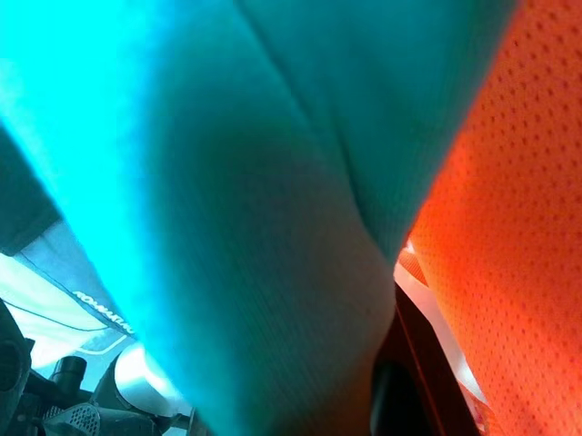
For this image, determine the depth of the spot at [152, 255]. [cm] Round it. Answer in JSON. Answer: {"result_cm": 6}
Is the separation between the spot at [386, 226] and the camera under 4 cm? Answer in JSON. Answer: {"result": false}
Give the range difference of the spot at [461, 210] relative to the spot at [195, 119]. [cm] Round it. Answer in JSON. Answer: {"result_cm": 6}
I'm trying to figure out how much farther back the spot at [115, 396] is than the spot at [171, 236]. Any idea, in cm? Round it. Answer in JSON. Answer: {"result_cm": 21}
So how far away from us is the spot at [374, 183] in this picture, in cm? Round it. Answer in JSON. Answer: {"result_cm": 6}
